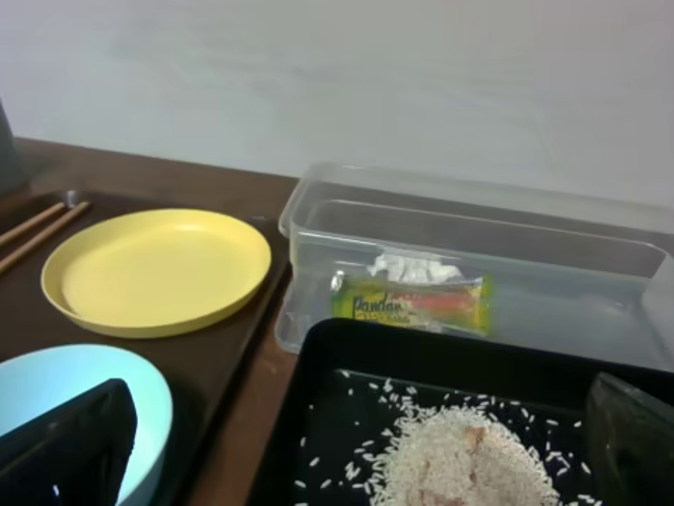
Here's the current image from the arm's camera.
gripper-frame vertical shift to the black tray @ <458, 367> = Down by 127 mm.
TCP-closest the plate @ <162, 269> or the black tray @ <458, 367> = The black tray.
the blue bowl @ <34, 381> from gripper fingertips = 238 mm.
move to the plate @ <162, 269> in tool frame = Left by 169 mm / down by 112 mm / forward by 288 mm.
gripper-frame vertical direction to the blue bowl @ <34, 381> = Down.
